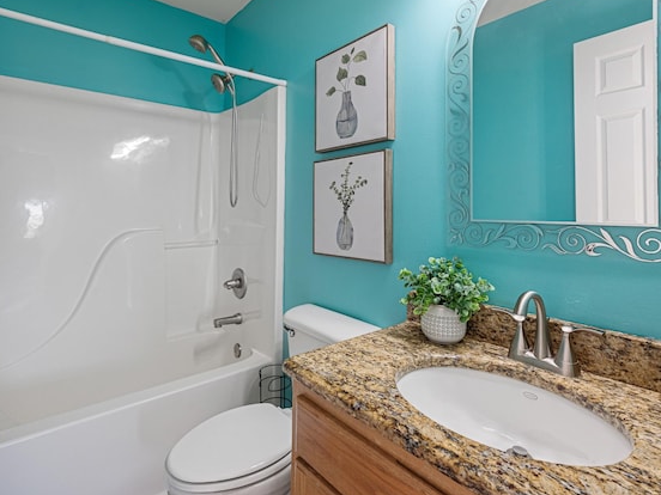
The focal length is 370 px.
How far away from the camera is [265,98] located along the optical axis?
1.92 metres

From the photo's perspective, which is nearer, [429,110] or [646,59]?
[646,59]

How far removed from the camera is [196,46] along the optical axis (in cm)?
189

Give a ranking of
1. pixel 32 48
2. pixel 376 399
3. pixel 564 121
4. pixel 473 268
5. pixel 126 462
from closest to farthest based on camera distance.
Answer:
1. pixel 376 399
2. pixel 564 121
3. pixel 473 268
4. pixel 126 462
5. pixel 32 48

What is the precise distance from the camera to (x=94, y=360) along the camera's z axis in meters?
1.94

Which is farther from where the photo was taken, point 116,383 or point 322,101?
point 116,383

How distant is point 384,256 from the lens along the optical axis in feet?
4.39

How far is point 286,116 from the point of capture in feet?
6.04

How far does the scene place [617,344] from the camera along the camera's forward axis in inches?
32.5

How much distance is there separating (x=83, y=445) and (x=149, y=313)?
90 cm

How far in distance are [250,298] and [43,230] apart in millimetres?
1088

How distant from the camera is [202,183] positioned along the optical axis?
2.32 meters

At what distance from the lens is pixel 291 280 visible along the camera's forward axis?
186 cm

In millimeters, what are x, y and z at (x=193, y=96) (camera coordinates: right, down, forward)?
(-860, -948, 2290)

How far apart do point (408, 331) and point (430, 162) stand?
542 mm

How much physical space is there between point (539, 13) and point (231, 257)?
182 cm

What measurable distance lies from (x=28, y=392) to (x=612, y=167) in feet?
8.02

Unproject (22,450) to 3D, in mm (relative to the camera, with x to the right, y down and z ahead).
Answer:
(-1011, 665, 1186)

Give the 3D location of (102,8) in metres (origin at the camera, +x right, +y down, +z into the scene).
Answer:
(-1.23, -1.29, 1.95)

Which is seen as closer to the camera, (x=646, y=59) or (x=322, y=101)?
(x=646, y=59)

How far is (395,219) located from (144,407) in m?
1.20

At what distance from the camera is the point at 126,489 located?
1421 mm

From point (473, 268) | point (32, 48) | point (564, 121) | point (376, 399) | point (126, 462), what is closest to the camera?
point (376, 399)
